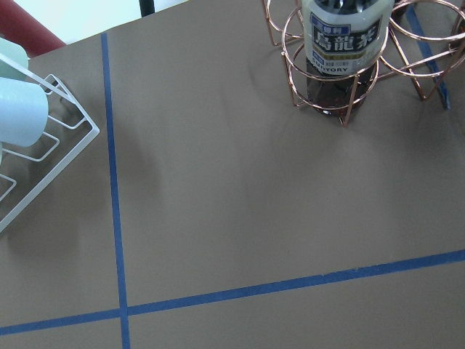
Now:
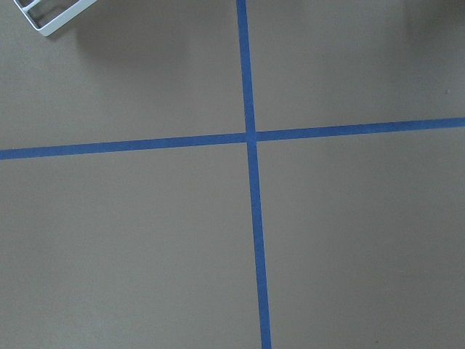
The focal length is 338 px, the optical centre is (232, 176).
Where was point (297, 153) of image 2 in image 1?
[160, 325]
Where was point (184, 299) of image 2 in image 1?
out of view
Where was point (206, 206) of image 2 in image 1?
out of view
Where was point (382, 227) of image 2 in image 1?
out of view
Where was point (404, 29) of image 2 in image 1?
[243, 200]
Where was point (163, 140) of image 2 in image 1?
[59, 320]
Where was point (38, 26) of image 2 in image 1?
out of view
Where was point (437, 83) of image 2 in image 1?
[279, 246]
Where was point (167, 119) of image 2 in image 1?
[62, 301]
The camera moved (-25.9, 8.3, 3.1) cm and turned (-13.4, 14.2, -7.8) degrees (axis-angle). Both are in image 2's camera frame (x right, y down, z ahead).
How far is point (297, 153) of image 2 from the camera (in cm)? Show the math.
In image 1: (160, 325)
Lens distortion: small
With the camera's turn undone = (160, 325) rotated by (13.4, -14.2, 7.8) degrees = (59, 230)
Parallax in x = 59 - 297 = -238 px
Pixels from centre = 59 - 232 = -173 px
Depth = (focal length × move right - pixels from centre × move ahead) / parallax = (338 × (-25.9) - (-173) × 3.1) / (-238) = (-8754.2 - (-536.3)) / (-238) = -8217.9 / (-238) = 34.5 cm
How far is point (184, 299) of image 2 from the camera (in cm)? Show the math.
In image 1: out of view, so can't triangulate
Depth ≈ 34.3 cm
